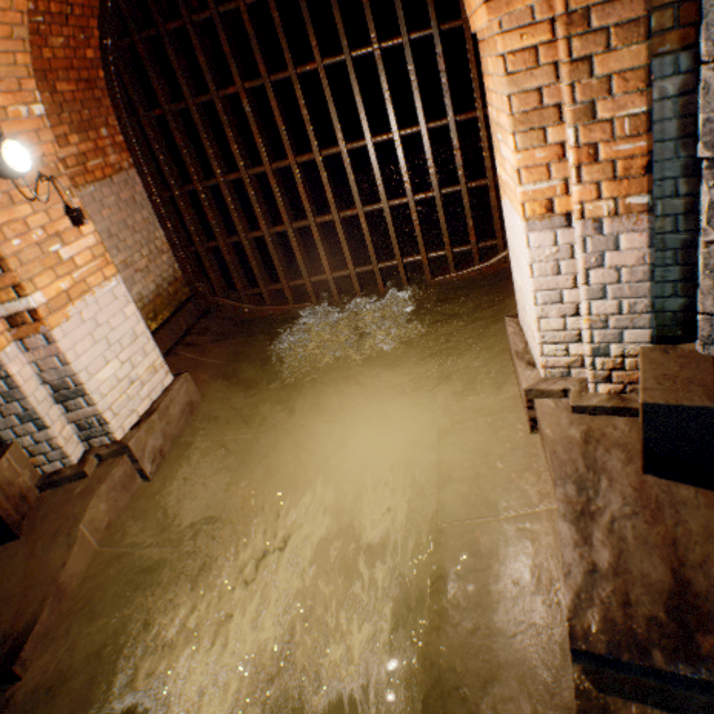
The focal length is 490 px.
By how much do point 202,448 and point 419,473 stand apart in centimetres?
196

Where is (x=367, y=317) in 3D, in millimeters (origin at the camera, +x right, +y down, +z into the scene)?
(136, -509, 6125)

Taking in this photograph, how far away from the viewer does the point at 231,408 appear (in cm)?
488

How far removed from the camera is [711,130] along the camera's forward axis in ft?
6.27

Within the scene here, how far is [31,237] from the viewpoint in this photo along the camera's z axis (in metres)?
3.50

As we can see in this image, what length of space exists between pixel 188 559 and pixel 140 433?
3.84ft

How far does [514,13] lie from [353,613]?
10.5ft

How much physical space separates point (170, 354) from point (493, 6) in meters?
4.64

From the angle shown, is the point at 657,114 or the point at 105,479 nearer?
the point at 657,114

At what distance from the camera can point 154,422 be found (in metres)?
4.27

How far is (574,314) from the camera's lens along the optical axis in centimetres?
288

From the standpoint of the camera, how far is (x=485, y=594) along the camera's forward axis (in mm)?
2593

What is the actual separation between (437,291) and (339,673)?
421 cm

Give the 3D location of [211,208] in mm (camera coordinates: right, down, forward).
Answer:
(-1747, -1812, 5920)

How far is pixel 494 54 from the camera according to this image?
2425 millimetres

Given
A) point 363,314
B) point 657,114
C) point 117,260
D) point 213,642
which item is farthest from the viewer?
point 363,314

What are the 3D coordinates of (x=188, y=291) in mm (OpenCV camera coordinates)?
(-2161, -868, 6427)

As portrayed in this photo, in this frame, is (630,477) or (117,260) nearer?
(630,477)

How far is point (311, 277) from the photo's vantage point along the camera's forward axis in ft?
20.5

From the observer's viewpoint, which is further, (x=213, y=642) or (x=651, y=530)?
(x=213, y=642)

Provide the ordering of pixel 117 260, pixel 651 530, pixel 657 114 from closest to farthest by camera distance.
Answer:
1. pixel 657 114
2. pixel 651 530
3. pixel 117 260

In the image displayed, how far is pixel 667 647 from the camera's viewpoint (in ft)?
6.58

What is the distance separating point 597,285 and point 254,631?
8.97 ft
